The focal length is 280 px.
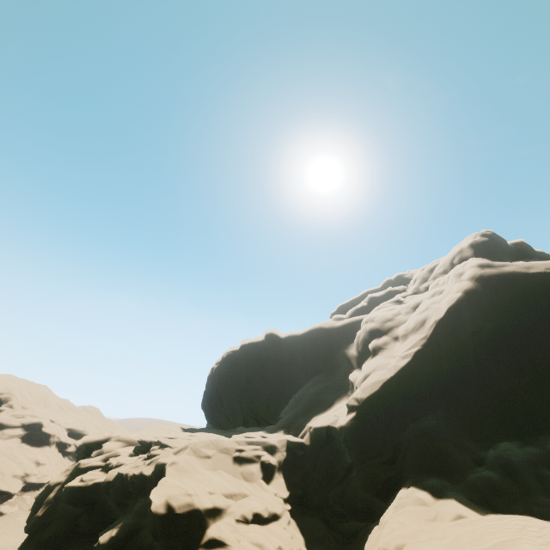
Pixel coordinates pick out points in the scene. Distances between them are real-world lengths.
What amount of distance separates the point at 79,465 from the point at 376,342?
24816 millimetres

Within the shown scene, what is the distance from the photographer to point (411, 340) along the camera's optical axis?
68.2ft

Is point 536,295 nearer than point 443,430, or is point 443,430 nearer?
point 443,430

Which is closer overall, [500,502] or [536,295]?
[500,502]

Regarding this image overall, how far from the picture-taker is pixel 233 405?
36.8 m

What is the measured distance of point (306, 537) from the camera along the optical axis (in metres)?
14.2

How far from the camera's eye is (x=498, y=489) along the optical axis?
11344mm

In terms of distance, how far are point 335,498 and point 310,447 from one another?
3.65 meters

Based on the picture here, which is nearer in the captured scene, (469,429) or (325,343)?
(469,429)

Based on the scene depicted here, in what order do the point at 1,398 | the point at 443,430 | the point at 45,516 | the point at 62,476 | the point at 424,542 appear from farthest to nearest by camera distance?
the point at 1,398, the point at 62,476, the point at 45,516, the point at 443,430, the point at 424,542

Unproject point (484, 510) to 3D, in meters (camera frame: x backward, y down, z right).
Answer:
(-10.38, 8.87, 7.89)

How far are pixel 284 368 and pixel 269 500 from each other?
2201cm

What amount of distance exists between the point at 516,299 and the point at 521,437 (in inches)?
359

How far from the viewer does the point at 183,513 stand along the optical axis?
34.5 feet

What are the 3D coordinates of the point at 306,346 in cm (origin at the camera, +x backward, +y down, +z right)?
(-3503, 914, 400)

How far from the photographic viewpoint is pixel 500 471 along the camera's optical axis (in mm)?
12242

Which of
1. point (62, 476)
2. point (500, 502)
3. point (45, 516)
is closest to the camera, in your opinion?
point (500, 502)

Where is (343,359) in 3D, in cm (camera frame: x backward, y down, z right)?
(-3033, 934, 753)

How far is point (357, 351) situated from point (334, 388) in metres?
4.11

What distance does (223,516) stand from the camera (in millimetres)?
12016

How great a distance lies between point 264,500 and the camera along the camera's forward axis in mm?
13969

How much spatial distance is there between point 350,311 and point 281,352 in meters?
11.1

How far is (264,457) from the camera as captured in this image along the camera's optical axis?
16922mm
